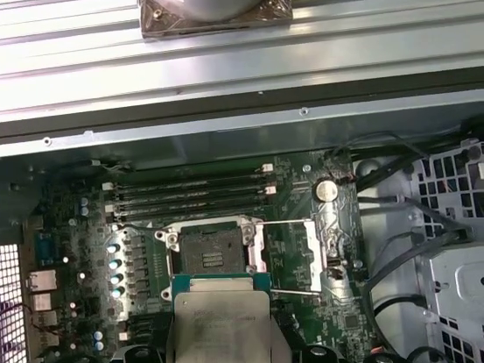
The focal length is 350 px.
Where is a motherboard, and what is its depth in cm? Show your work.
Location: (113, 233)
Edges: (29, 280), (363, 255)
Size in pixels = sqrt((363 - 29)**2 + (280 - 255)**2) = 335 px
Actual size ~ 30.2 cm
Depth = focal length * actual size / size in pixels = 350 * 30.2 / 335 = 31.6 cm
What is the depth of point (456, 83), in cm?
18.2
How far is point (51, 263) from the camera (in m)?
0.32
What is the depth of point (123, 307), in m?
0.32
